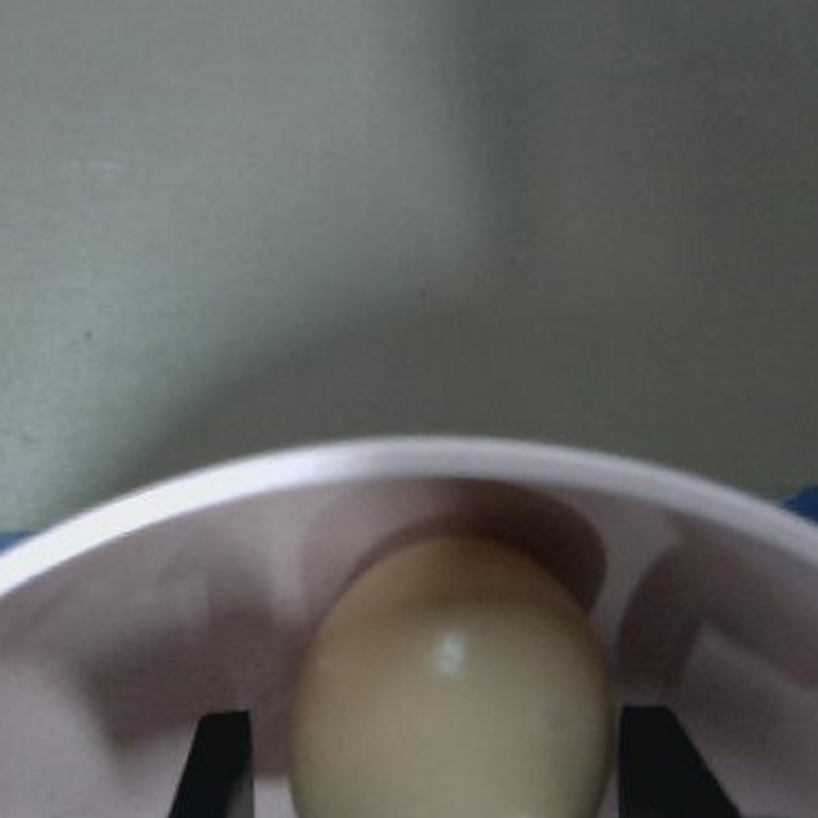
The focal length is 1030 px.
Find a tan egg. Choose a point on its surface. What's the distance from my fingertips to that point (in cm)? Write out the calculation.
Where the fingertips would meet: at (433, 769), depth ~ 16.0 cm
Tan egg: at (448, 730), depth ~ 12.9 cm
Ahead = object depth - fingertip depth = 12.9 - 16.0 = -3.1 cm
Right of the fingertips ~ -0.1 cm
Down from the fingertips ~ -1.6 cm
Straight-line distance = sqrt(ahead**2 + right**2 + down**2) = sqrt((-3.1)**2 + (-0.1)**2 + (-1.6)**2) = 3.5 cm
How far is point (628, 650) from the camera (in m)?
0.161
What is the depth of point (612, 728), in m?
0.141
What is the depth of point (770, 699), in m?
0.164
